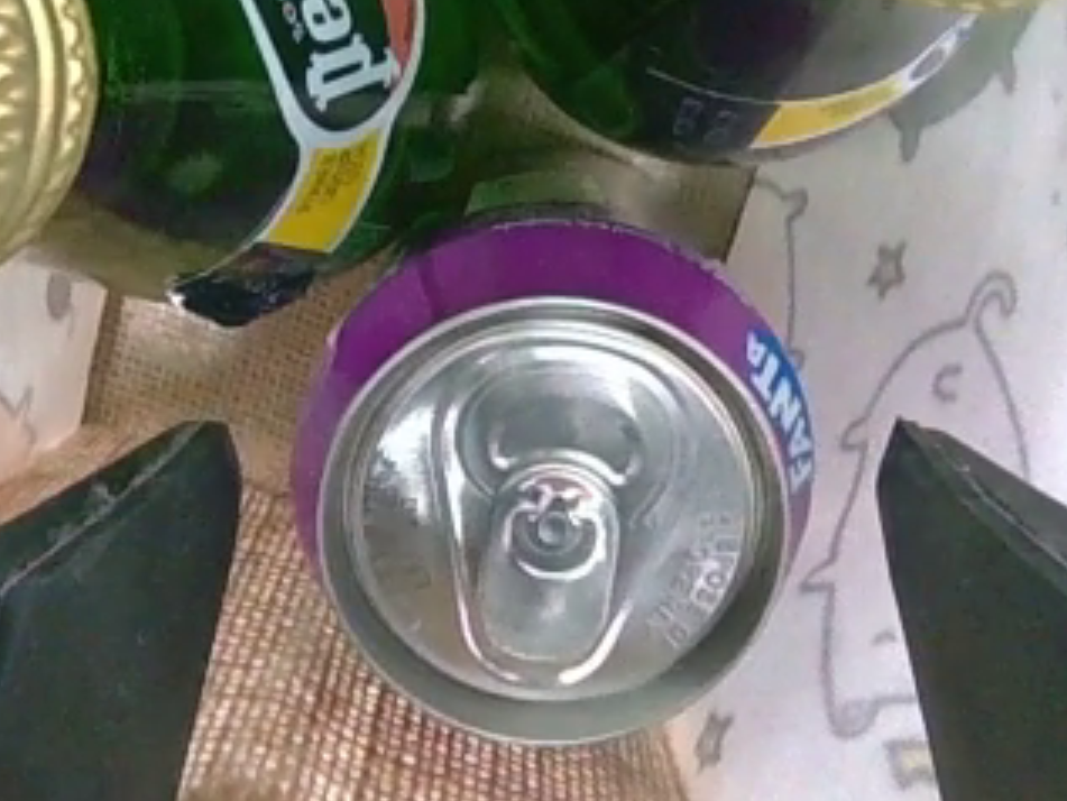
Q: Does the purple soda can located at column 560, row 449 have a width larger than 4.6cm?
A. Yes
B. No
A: A
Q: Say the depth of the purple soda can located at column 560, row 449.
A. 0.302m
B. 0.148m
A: B
